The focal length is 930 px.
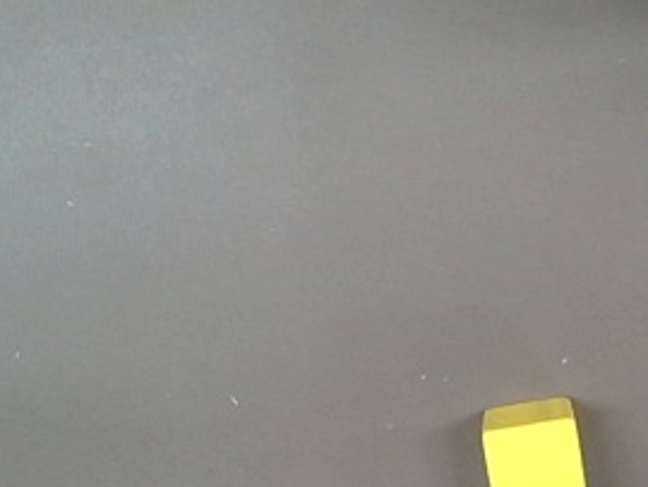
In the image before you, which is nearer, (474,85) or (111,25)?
(474,85)

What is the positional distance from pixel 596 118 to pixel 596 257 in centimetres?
7.5

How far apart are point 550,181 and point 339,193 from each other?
116mm

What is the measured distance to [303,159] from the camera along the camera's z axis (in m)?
0.524

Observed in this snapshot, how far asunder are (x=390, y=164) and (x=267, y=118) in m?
0.071

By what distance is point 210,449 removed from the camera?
21.63 inches

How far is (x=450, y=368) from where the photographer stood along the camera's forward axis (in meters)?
0.517

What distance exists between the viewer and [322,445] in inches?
21.09

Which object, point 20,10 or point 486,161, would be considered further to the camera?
point 20,10

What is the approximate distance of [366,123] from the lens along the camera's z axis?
516mm

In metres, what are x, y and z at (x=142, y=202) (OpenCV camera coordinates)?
(-0.098, -0.021, 0.545)

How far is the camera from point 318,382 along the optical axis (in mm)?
533

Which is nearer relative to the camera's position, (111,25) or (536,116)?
(536,116)

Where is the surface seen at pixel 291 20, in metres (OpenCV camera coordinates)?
(-0.015, -0.118, 0.520)

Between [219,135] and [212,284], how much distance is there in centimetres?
8.2

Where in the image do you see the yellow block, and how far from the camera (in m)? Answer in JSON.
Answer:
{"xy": [534, 461], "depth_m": 0.463}

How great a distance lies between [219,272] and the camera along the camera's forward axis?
0.539 m

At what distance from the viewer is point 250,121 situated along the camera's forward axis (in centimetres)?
52.9
